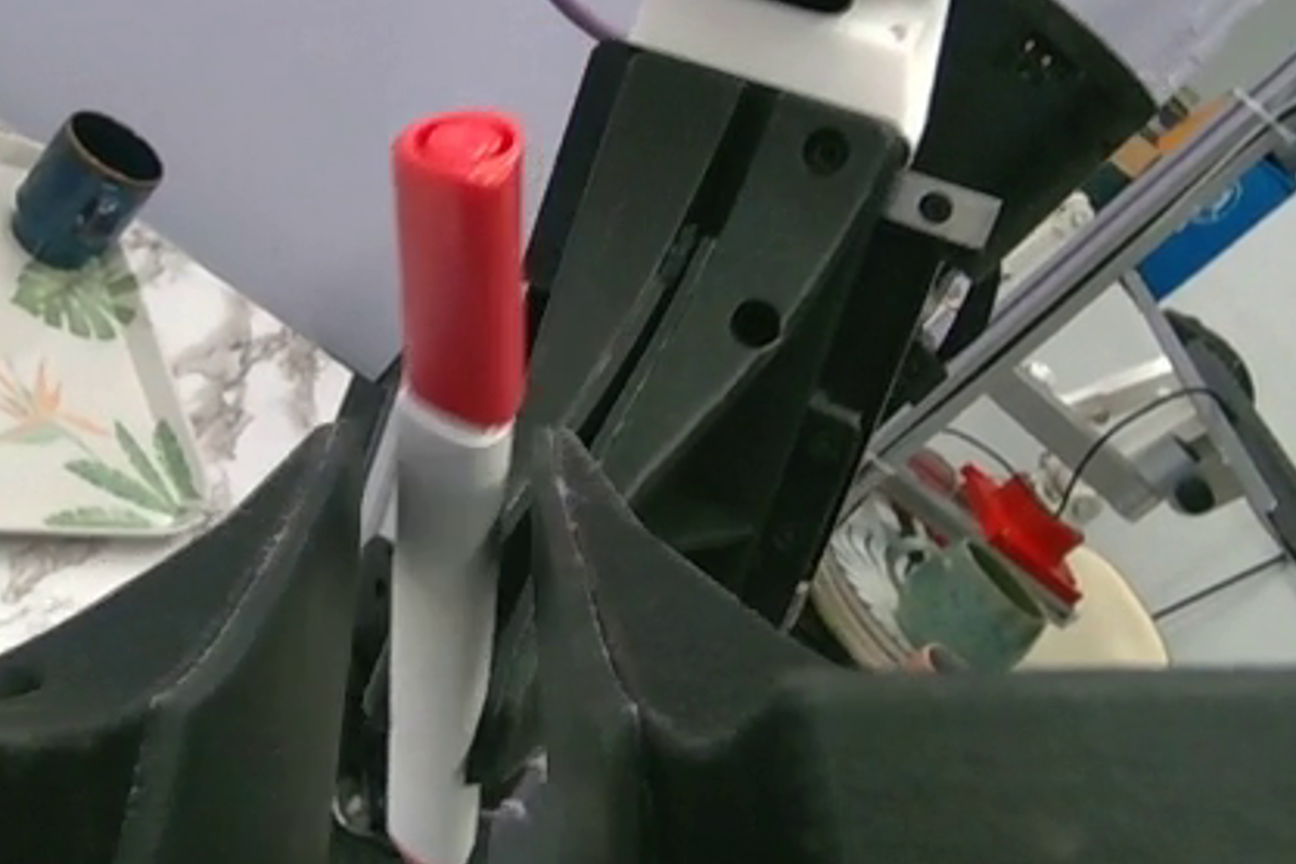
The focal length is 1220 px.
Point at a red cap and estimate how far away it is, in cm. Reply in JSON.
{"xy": [458, 163], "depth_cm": 10.3}
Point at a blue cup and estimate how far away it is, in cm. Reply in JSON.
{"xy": [97, 169], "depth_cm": 68.8}
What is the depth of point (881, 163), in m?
0.20
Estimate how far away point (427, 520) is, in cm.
12.9
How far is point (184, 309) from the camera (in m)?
0.79
